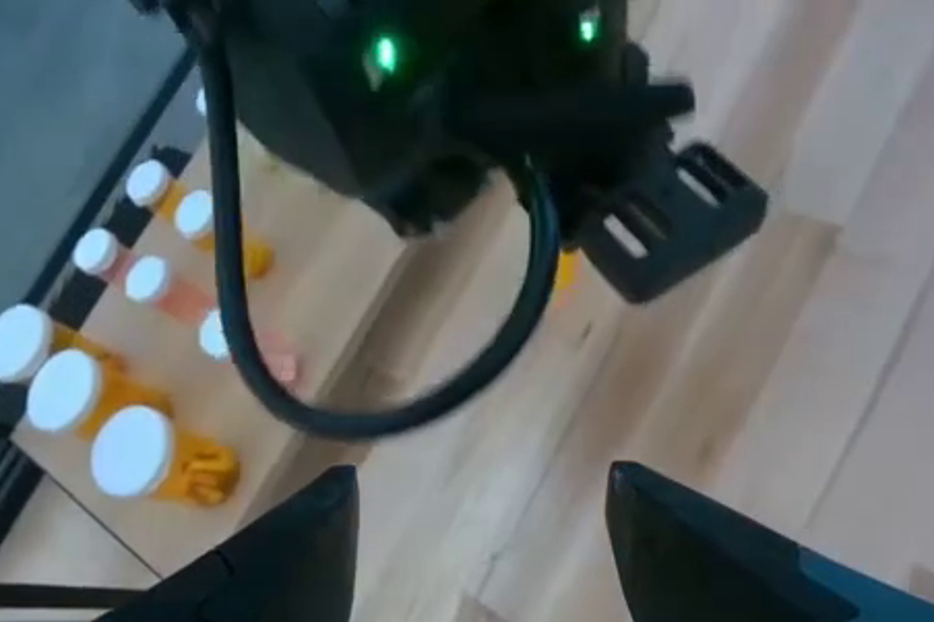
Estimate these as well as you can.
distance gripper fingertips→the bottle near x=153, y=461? About 24.9 cm
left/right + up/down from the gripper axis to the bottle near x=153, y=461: 13.7 cm left and 9.0 cm down
